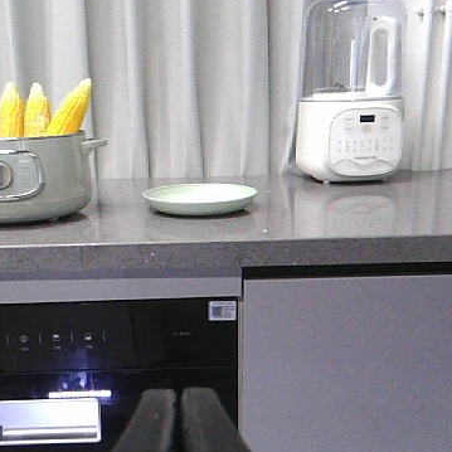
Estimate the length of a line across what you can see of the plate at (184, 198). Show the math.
Real span ~ 17.6 cm
Opposite edges: (146, 198), (253, 198)
Span in the image = 253 - 146 = 107 px
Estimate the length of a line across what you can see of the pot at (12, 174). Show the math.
Real span ~ 12.4 cm
Opposite edges: (11, 139), (14, 222)
Span in the image = sqrt((14 - 11)**2 + (222 - 139)**2) = 83 px
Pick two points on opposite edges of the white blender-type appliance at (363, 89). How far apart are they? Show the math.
Real span ~ 21.7 cm
Opposite edges: (301, 88), (400, 90)
Span in the image = sqrt((400 - 301)**2 + (90 - 88)**2) = 99 px
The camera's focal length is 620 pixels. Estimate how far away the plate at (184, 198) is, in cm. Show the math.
Distance from the camera = focal length * real span / span in the image = 620 * 17.6 / 107 = 102.0 cm
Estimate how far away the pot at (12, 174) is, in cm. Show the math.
Distance from the camera = focal length * real span / span in the image = 620 * 12.4 / 83 = 92.6 cm
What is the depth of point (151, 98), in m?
1.426
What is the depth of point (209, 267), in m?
0.883
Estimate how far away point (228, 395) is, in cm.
95.1
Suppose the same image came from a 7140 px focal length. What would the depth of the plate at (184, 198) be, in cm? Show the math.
Distance from the camera = focal length * real span / span in the image = 7140 * 17.6 / 107 = 1174.4 cm
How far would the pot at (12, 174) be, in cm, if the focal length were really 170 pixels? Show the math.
Distance from the camera = focal length * real span / span in the image = 170 * 12.4 / 83 = 25.4 cm
